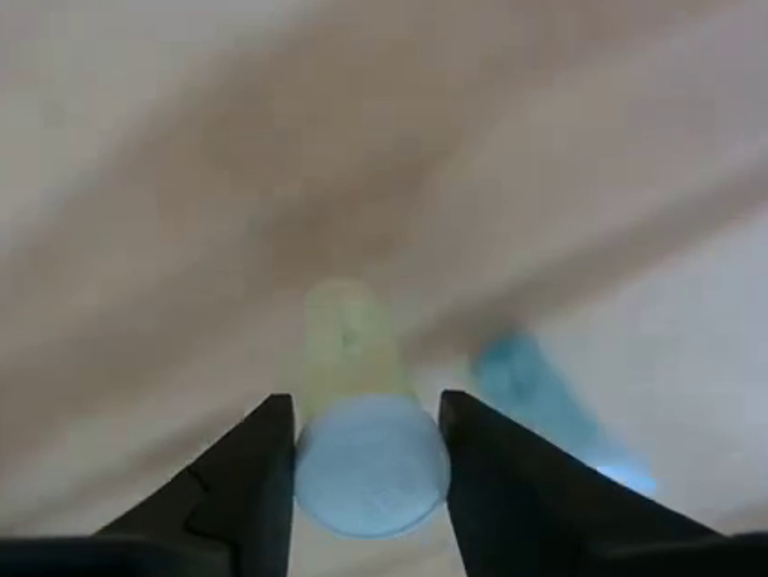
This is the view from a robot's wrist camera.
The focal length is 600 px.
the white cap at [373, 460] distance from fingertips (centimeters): 2
